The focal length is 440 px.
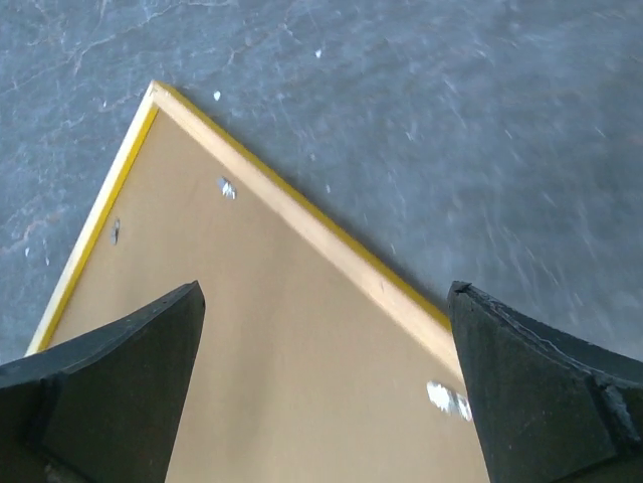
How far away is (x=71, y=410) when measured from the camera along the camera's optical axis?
74 mm

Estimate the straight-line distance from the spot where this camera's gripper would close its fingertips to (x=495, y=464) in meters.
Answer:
0.071

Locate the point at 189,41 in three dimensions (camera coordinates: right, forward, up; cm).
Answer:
(-11.4, 37.6, 17.2)

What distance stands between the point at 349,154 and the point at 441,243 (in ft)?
0.281

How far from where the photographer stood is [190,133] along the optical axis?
1.145ft

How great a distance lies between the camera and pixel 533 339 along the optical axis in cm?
9.3

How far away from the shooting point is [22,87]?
0.532m

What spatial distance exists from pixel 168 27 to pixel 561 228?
36.4 centimetres

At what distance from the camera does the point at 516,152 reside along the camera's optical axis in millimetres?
233

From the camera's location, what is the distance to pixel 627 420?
6.0 centimetres

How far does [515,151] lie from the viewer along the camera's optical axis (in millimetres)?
233

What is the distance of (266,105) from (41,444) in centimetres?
29.2

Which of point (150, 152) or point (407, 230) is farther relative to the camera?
point (150, 152)

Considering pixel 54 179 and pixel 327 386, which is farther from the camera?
pixel 54 179

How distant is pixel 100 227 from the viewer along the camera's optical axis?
0.429m

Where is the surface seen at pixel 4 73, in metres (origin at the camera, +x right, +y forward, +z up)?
(-0.406, 0.560, 0.214)

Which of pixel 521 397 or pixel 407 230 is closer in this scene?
pixel 521 397

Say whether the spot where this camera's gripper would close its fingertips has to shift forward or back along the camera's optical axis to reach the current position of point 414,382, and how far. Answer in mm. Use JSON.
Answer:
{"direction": "forward", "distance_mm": 106}

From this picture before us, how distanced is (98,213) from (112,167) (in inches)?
1.84

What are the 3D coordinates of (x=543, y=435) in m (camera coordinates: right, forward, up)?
(0.044, 0.084, -0.038)

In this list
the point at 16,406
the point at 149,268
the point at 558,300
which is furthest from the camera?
the point at 149,268

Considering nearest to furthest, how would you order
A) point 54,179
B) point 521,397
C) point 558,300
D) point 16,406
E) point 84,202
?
point 16,406 < point 521,397 < point 558,300 < point 84,202 < point 54,179

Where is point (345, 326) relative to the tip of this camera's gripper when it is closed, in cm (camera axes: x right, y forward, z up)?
(1.4, 13.2, -3.8)

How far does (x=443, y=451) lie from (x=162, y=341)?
195mm

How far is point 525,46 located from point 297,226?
170 mm

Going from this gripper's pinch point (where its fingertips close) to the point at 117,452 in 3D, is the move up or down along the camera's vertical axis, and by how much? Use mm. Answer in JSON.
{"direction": "down", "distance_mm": 26}

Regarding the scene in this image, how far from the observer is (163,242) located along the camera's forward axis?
0.378 m
